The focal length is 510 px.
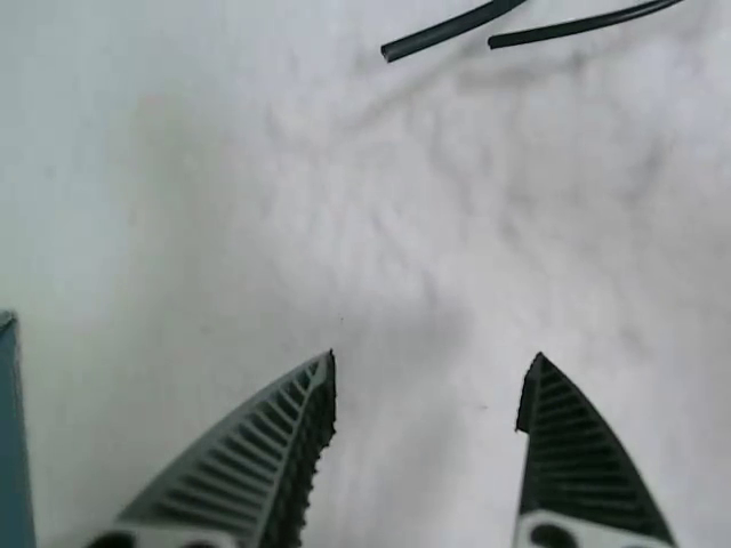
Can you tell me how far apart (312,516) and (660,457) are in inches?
3.87

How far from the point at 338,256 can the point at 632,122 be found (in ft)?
0.30

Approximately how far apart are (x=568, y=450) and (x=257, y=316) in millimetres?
103

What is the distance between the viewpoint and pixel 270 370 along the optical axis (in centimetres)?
16.2

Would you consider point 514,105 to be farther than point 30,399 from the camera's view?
No

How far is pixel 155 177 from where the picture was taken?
0.584ft

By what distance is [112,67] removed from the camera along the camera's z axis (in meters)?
0.19

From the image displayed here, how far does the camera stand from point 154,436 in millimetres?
169

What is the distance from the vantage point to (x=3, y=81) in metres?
0.20

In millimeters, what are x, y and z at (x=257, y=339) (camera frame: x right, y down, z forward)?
(-35, 20, 164)

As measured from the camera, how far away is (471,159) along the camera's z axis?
0.15m

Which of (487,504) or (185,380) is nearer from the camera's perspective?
(487,504)

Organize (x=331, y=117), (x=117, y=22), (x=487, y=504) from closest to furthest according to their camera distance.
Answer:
(x=487, y=504)
(x=331, y=117)
(x=117, y=22)

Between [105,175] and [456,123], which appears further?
[105,175]

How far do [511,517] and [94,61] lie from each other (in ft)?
0.68

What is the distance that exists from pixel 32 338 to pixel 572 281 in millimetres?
182

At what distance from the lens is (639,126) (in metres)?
0.14

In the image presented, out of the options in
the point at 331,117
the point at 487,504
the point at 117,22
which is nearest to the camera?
the point at 487,504

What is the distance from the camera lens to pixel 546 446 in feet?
0.31

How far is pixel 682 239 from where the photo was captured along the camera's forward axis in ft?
0.46

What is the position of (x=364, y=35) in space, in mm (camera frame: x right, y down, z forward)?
(-1, -77, 165)

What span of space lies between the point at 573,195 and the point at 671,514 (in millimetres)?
88

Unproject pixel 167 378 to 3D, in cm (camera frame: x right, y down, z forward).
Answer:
(-6.5, 3.4, 17.0)
